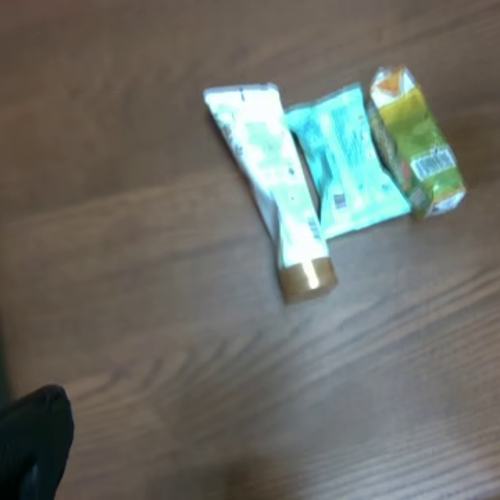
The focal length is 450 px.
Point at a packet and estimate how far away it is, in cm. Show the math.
Location: (361, 199)
Edges: (326, 96), (368, 226)
Size in the image = √((368 − 326)² + (226 − 96)²) = 137 px
Physical size ≈ 13.5 cm
Depth = focal length × physical size / size in the image = 450 × 13.5 / 137 = 44.3 cm
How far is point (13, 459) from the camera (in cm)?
7.8
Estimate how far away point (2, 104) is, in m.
0.448
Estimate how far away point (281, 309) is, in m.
0.420
